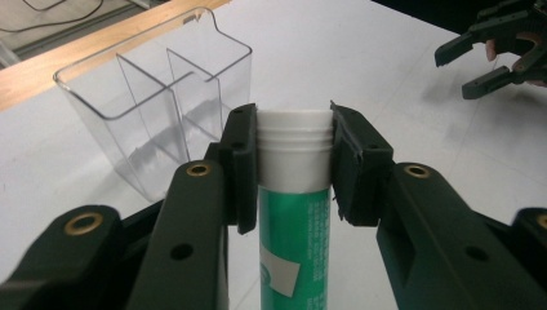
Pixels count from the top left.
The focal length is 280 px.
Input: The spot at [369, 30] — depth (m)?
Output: 0.441
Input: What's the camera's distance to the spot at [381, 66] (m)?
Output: 0.384
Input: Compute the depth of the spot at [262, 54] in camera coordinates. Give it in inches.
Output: 14.7
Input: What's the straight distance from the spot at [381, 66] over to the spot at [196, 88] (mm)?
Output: 285
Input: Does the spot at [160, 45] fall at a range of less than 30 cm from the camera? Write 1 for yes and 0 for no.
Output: 1
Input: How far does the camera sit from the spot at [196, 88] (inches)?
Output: 7.8
